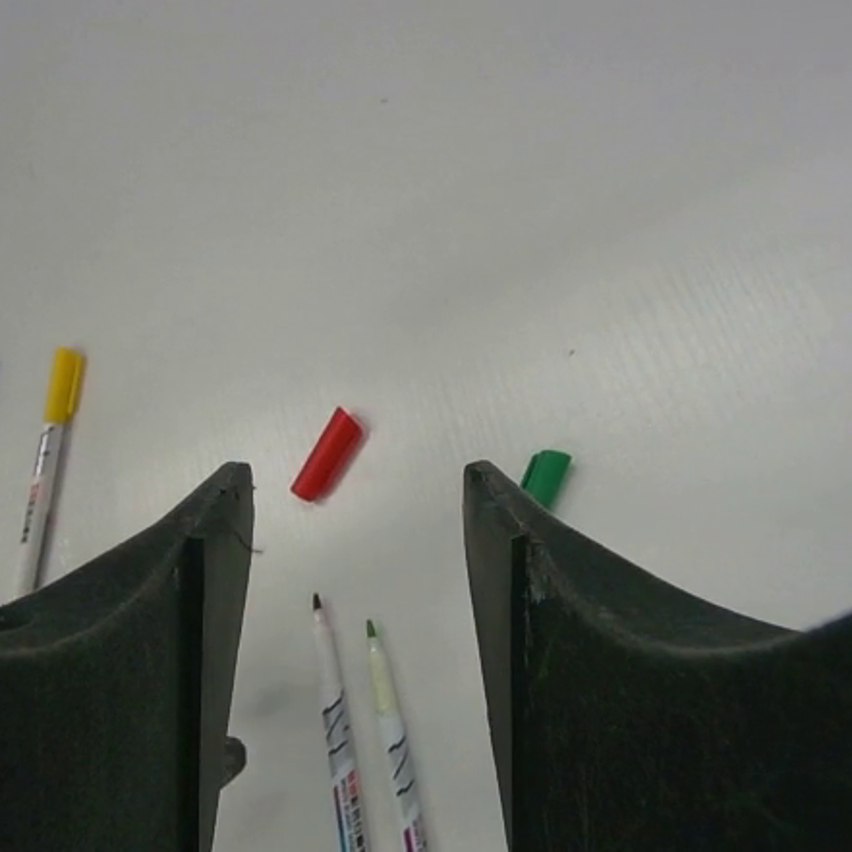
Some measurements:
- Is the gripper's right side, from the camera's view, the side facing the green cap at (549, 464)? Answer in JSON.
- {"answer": "yes"}
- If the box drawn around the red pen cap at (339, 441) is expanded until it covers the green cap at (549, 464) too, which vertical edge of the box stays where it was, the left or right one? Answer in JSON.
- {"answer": "left"}
